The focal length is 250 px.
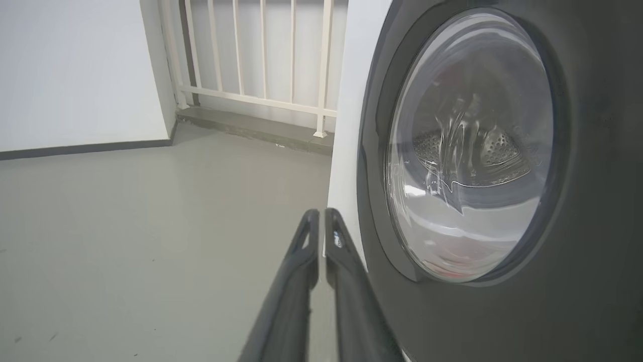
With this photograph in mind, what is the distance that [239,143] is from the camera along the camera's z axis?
5.064 ft

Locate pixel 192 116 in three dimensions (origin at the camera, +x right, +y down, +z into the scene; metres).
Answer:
(-0.874, -0.396, 1.633)

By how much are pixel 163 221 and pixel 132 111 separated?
813 millimetres

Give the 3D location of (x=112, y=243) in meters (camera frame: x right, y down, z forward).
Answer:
(-0.676, 0.217, 0.760)

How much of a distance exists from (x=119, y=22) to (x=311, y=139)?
3.614ft

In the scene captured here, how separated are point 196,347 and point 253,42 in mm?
1418

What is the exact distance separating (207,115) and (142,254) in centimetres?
111.6

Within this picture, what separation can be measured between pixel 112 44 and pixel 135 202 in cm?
83.6

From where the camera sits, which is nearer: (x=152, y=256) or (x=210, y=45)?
(x=152, y=256)

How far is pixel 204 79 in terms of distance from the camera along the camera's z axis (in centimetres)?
158.8

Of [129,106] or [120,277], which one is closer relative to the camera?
[120,277]

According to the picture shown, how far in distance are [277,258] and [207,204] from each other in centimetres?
39.9

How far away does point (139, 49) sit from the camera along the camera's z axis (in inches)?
47.43

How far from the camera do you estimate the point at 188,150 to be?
1.411 meters

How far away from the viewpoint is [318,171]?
1.230m

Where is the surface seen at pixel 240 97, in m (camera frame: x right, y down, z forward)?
(-0.504, -0.482, 1.509)

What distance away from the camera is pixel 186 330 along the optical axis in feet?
1.821

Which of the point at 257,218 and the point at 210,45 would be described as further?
the point at 210,45

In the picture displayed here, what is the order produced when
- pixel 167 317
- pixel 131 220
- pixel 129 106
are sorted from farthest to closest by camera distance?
pixel 129 106 > pixel 131 220 > pixel 167 317

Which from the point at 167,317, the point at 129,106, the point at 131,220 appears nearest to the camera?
the point at 167,317

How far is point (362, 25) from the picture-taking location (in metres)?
0.443

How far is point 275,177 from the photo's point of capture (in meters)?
1.166

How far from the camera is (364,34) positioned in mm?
447
